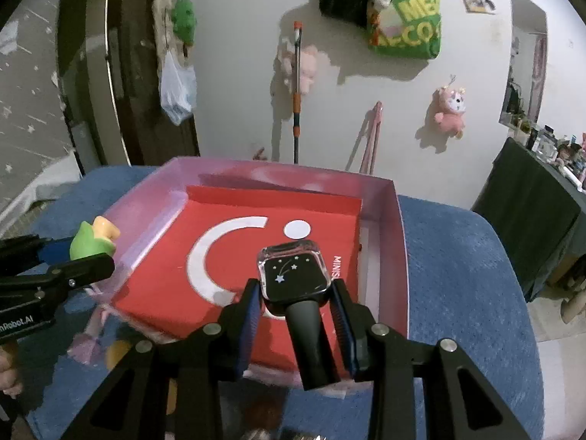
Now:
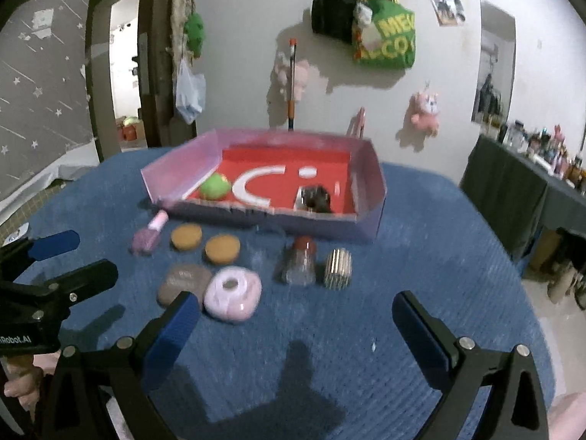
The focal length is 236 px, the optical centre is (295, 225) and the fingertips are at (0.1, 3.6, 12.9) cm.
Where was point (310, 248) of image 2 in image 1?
[271, 418]
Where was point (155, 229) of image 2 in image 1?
[92, 338]
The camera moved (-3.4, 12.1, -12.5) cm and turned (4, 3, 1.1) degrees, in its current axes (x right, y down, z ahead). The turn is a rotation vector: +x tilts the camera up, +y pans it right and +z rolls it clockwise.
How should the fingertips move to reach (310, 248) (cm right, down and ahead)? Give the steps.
In image 1: (271, 418)
Lens distortion: too large to triangulate
Depth ≈ 23.2 cm
Right of the camera = (x - centre x) * depth / focal length = (310 - 295) * 23.2 / 236 = 1.5 cm
Down from the camera = (y - centre y) * depth / focal length = (248 - 225) * 23.2 / 236 = 2.3 cm
From the fingertips = (right, down, depth) - fingertips = (1.5, 2.3, 23.2) - (0.1, 3.6, 12.9) = (1.4, -1.3, 10.3) cm
If I closed now, would that point be between the fingertips? no
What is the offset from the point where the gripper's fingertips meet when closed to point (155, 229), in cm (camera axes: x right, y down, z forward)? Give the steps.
In image 1: (92, 338)
Lens distortion: too large to triangulate
Depth ≈ 25.3 cm
Right of the camera ≈ -17.1 cm
Down from the camera ≈ 0.5 cm
From the fingertips = (right, down, depth) - fingertips = (-17.1, 0.5, 25.3) - (0.1, 3.6, 12.9) = (-17.2, -3.1, 12.4) cm
If I closed now, would that point be between the fingertips? no
